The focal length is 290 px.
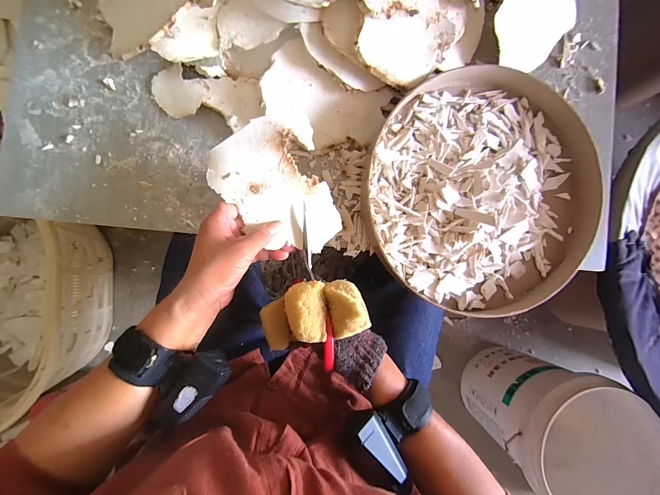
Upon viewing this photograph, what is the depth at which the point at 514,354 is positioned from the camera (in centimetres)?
80.2

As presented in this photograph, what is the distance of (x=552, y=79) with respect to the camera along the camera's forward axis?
412mm

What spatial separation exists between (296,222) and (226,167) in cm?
9.4

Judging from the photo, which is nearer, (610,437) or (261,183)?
(261,183)

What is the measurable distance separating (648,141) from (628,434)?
24.38 inches

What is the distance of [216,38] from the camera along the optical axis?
1.089ft

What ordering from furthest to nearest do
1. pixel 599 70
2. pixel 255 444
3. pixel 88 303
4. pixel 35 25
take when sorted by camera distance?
pixel 88 303
pixel 599 70
pixel 35 25
pixel 255 444

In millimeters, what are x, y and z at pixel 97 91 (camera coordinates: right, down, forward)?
(-298, -201, 366)

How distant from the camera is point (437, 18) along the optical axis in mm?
328

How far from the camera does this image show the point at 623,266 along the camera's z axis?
0.56m

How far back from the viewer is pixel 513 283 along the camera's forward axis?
38.5cm

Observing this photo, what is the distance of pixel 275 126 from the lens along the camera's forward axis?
307 millimetres

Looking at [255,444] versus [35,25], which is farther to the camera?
[35,25]

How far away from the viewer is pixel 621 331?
0.57 metres

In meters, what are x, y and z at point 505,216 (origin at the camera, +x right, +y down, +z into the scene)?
(0.227, -0.040, 0.369)

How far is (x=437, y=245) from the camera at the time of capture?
36.3cm

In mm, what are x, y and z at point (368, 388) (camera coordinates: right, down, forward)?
(39, 141, 286)

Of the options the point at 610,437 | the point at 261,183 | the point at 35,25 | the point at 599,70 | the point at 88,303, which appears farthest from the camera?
the point at 88,303

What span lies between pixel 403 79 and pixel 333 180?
0.14 meters

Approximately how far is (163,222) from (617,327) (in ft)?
2.77

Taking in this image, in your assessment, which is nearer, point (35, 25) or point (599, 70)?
point (35, 25)

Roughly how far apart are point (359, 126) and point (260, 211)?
6.94 inches

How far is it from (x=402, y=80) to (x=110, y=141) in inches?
14.70
